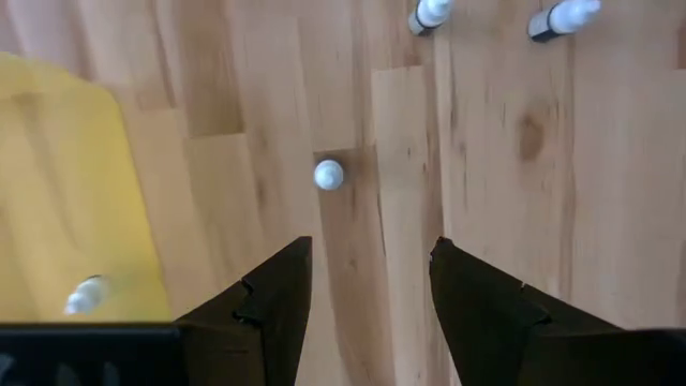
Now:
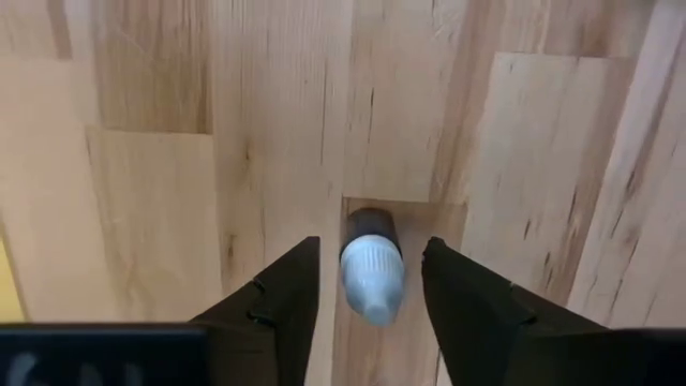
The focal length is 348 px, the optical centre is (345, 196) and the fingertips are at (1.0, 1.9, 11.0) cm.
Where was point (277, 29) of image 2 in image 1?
[267, 69]
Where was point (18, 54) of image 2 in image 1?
[146, 111]
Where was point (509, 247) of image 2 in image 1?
[403, 165]
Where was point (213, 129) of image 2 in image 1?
[245, 128]
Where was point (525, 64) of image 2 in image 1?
[386, 75]
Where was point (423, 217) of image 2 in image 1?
[355, 156]
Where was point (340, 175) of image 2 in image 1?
[310, 141]
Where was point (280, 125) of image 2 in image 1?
[276, 120]
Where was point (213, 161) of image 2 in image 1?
[247, 149]
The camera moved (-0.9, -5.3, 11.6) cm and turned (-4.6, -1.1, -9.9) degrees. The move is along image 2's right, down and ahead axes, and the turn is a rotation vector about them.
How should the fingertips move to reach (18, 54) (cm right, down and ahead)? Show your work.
Match in image 1: (146, 111)
Lens distortion: small
Corrected for the turn = (146, 111) rotated by (4.6, 1.1, 9.9) degrees = (170, 49)
Disparity in x = 170 - 18 = 152 px
Pixels from centre = 170 - 345 = -175 px
Depth = (focal length * move right - pixels from centre * move ahead) / disparity = (348 * (-0.9) - (-175) * 11.6) / 152 = (-313.2 - (-2030)) / 152 = 1716.8 / 152 = 11.3 cm
Right of the camera = (x - centre x) * depth / focal length = (18 - 345) * 11.3 / 348 = -10.6 cm
Down from the camera = (y - centre y) * depth / focal length = (54 - 196) * 11.3 / 348 = -4.6 cm
Offset = (right, down, depth) - fingertips = (-10.6, -4.6, 11.3) - (1.0, 1.9, 11.0) = (-11.6, -6.5, 0.3) cm
Between the fingers? no
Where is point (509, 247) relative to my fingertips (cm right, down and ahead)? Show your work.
Match in image 1: (403, 165)
Lens distortion: small
Corrected for the turn = (403, 165) rotated by (4.6, 1.1, 9.9) degrees = (417, 148)
Disparity in y = 148 - 247 = -99 px
Pixels from centre = 148 - 196 = -48 px
Depth = (focal length * move down - pixels from centre * move ahead) / disparity = (348 * (-5.3) - (-48) * 11.6) / (-99) = (-1844.4 - (-556.8)) / (-99) = -1287.6 / (-99) = 13.0 cm
Right of the camera = (x - centre x) * depth / focal length = (509 - 345) * 13.0 / 348 = 6.1 cm
Down from the camera = (y - centre y) * depth / focal length = (247 - 196) * 13.0 / 348 = 1.9 cm
Offset = (right, down, depth) - fingertips = (6.1, 1.9, 13.0) - (1.0, 1.9, 11.0) = (5.1, 0.0, 2.0) cm
Between the fingers? no
